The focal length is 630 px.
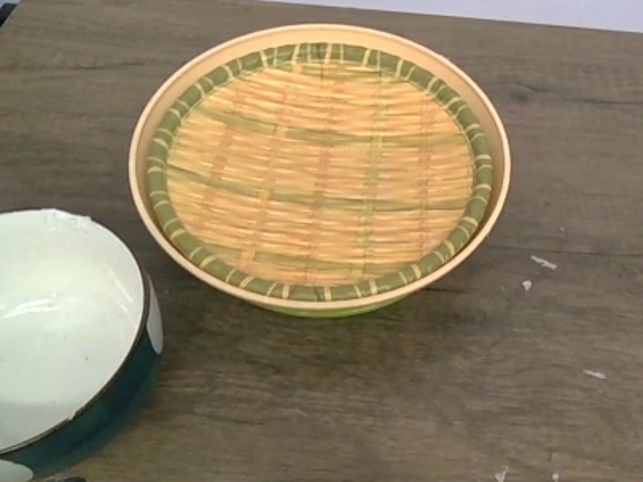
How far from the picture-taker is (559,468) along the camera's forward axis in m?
0.27

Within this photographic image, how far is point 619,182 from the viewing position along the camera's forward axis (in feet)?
1.23

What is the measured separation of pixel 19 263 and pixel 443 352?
7.97 inches

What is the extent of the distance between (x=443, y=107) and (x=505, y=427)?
180 millimetres

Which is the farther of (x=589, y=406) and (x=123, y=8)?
(x=123, y=8)

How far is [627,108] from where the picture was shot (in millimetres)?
418

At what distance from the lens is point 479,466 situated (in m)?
0.27

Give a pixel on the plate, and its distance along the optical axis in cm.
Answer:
(320, 169), 34.6 cm

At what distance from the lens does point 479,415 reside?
28.3 centimetres

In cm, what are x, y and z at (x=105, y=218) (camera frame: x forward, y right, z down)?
(36.7, -12.1, -1.2)

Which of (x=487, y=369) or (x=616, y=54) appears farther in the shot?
(x=616, y=54)

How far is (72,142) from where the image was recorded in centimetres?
40.8

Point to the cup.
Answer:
(0,338)

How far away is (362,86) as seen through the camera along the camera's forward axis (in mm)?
372

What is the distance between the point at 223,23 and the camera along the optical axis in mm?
487

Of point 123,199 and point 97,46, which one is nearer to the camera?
point 123,199

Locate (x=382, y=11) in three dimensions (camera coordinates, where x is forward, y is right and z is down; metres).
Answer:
(0.496, 0.049, -0.178)

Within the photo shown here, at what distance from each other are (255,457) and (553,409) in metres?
0.14

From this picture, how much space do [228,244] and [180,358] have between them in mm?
61
